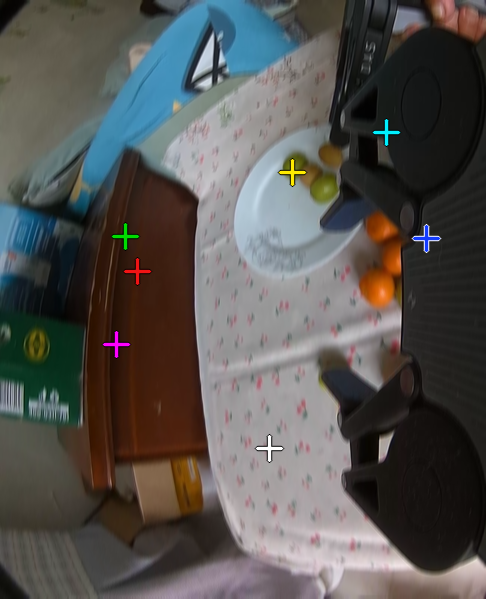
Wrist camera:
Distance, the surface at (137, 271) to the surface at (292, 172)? 24.3 centimetres
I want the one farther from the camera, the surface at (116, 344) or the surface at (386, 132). the surface at (116, 344)
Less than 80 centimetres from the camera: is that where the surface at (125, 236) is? yep
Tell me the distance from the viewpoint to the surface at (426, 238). 5.3 centimetres
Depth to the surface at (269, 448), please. 28.3 centimetres
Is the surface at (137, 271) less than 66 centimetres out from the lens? yep
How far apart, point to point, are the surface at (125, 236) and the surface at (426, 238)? 39.0 centimetres
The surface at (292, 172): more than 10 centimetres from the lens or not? yep
